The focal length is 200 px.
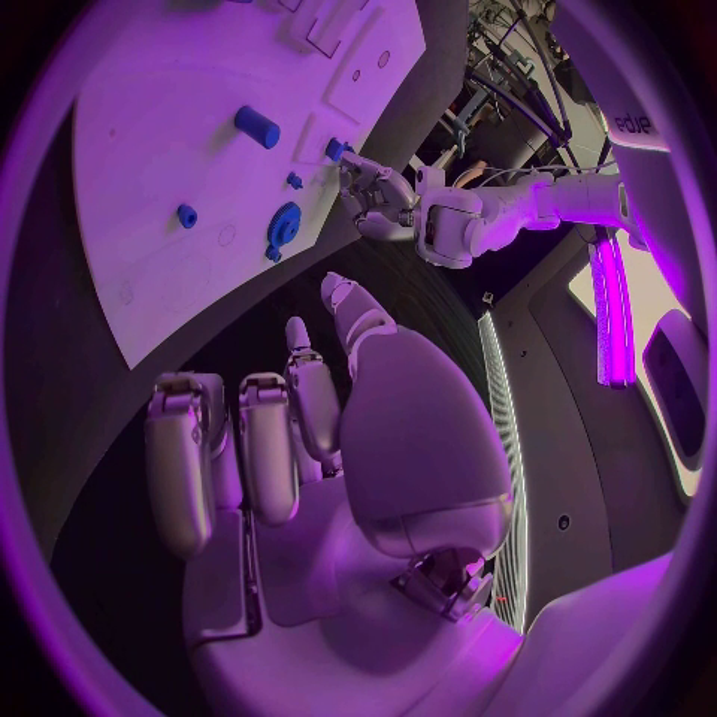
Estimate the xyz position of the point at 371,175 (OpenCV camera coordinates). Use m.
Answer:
(0.027, -0.220, 0.254)

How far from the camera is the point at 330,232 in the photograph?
1.541ft

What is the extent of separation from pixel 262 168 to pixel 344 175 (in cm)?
16.5

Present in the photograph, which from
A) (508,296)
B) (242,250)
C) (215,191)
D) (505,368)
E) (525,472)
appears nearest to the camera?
(215,191)

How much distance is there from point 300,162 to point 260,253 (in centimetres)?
12.3

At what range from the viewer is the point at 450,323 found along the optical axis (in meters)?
1.95

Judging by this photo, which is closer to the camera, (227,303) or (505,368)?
(227,303)

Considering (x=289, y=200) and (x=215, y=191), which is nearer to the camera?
(x=215, y=191)

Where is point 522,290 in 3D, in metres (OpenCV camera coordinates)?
(2.283, -0.740, 2.093)

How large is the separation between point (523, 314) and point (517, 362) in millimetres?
627

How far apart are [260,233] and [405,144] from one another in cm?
46.1

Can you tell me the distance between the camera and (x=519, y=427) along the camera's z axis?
1272 millimetres

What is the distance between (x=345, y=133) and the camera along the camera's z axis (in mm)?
213

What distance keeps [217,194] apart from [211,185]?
0.02 m

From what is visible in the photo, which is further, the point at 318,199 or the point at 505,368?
the point at 505,368

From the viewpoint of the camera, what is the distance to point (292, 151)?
176 millimetres

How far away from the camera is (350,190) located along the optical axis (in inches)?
11.31

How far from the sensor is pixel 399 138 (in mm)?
365

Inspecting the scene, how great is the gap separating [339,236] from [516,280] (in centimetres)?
293.5

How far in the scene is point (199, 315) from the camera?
230 millimetres

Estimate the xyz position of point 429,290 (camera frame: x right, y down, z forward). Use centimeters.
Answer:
(79.4, -56.8, 195.7)

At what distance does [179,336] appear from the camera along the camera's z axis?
209 mm

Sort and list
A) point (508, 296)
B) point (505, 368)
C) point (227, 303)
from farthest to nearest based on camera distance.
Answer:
point (508, 296) → point (505, 368) → point (227, 303)
